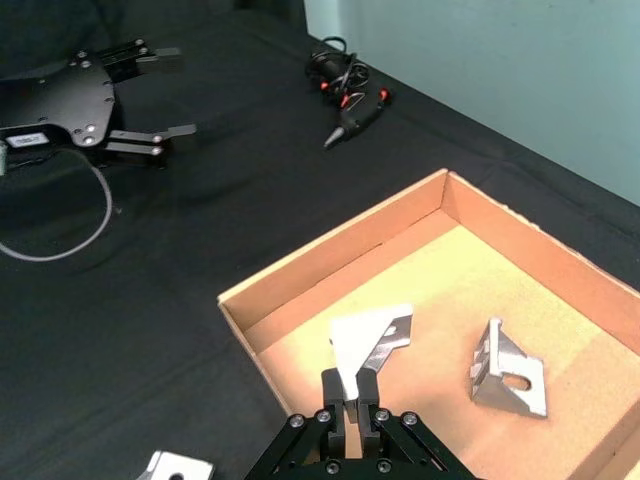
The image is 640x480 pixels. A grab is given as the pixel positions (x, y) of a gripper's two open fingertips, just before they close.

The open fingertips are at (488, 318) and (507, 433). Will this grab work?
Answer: Yes

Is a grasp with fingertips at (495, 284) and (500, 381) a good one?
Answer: No

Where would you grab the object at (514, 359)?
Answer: [[494, 436], [502, 315]]

